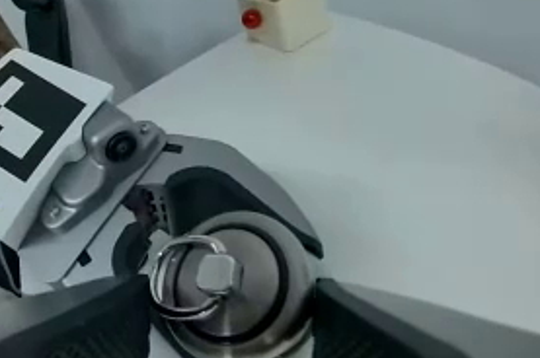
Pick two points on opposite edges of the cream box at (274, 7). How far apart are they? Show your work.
Actual size ≈ 13.2 cm
Endpoints: (241, 11), (325, 3)
Size in the image = √((325 − 241)² + (11 − 3)²) = 84 px
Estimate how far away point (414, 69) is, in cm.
34.5
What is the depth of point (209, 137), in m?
0.374
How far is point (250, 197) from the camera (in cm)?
16.2
